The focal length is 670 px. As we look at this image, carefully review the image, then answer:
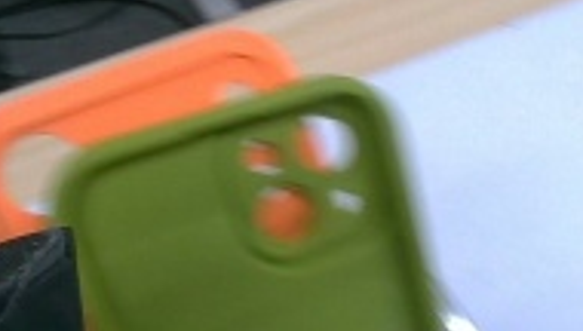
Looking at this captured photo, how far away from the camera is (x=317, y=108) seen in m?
0.137

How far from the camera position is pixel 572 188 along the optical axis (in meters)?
0.273

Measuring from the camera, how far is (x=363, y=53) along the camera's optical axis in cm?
36.4

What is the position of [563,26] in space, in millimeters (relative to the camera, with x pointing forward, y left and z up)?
(338, -140, 72)

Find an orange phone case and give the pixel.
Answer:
[133, 111]

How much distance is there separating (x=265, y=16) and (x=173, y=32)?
1085mm

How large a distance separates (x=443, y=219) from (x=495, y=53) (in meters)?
0.106

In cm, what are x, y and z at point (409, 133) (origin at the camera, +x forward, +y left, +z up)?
(29.7, -5.3, 1.4)

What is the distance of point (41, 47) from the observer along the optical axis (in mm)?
1422

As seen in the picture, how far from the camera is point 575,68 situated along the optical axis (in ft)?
1.041

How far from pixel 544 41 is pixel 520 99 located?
45 millimetres

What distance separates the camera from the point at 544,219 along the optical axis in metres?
0.263

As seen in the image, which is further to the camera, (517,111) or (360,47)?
(360,47)

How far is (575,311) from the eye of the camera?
23.7 cm

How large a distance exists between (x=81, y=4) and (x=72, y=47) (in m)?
0.137

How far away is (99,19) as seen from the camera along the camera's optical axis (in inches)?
57.77
